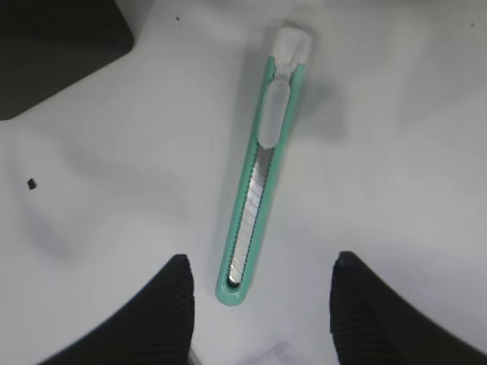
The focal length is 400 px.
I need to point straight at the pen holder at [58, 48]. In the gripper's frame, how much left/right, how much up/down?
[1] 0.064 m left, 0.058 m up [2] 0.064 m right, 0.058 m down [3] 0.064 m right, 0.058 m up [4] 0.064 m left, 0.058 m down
1
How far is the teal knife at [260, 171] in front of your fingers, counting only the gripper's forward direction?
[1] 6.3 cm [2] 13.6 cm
1
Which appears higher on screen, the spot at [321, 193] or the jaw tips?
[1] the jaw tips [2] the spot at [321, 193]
2
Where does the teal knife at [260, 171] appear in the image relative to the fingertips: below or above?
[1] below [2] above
2
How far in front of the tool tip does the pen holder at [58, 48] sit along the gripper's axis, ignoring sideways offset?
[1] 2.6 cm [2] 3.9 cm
2
